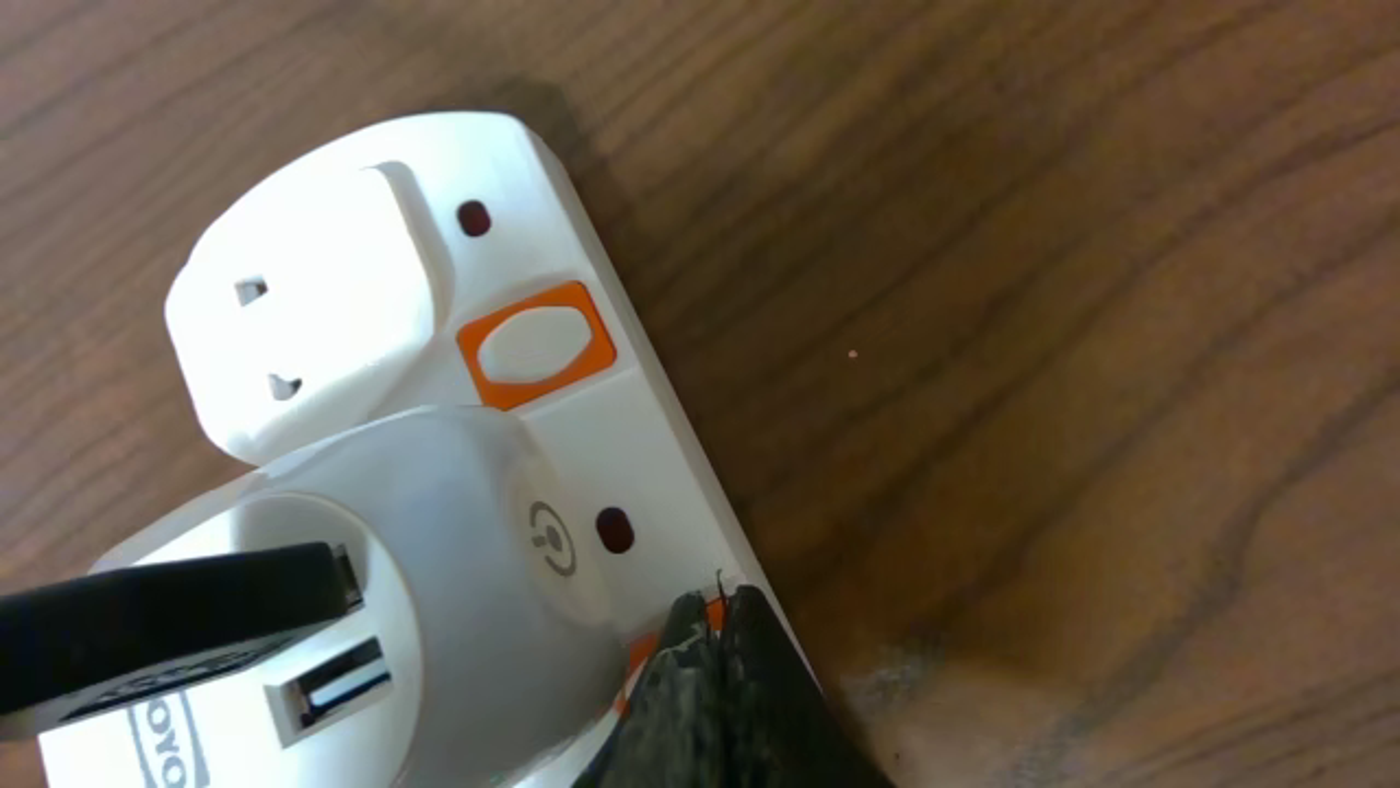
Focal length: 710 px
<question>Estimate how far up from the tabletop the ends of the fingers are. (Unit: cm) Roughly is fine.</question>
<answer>3</answer>
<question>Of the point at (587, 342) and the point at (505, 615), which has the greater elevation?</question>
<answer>point at (505, 615)</answer>
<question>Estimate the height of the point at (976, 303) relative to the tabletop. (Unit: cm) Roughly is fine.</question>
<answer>0</answer>
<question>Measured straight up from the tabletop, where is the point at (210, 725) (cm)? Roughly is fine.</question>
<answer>6</answer>
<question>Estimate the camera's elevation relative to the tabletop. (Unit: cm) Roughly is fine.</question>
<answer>12</answer>
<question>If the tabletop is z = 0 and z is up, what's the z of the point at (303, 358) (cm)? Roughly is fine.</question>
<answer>3</answer>
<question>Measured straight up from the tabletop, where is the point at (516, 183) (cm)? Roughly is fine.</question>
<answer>2</answer>
